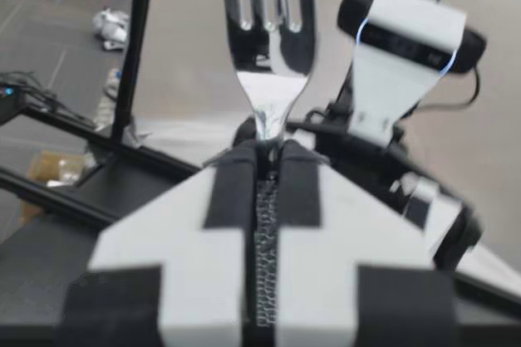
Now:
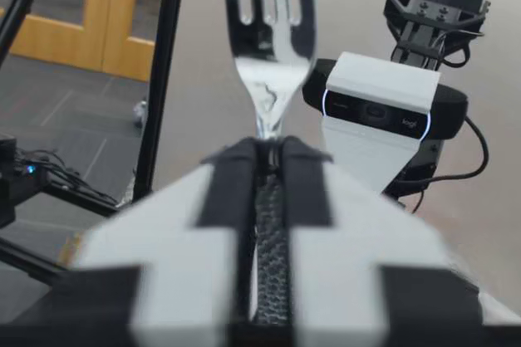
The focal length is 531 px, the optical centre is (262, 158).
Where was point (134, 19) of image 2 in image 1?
out of view
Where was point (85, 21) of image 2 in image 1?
out of view
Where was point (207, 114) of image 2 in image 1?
[186, 41]
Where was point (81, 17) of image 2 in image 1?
out of view
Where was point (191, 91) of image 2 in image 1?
[170, 19]
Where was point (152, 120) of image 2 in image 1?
[132, 47]
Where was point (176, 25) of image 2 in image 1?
out of view
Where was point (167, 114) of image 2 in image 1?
[146, 41]
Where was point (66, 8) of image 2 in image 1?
out of view
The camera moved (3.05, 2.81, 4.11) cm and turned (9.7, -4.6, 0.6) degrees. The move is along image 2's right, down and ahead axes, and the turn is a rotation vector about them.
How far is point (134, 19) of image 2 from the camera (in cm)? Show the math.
In image 1: out of view, so can't triangulate
Depth ≈ 277.1 cm
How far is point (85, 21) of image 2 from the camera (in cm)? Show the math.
In image 1: out of view, so can't triangulate
Depth ≈ 276.5 cm
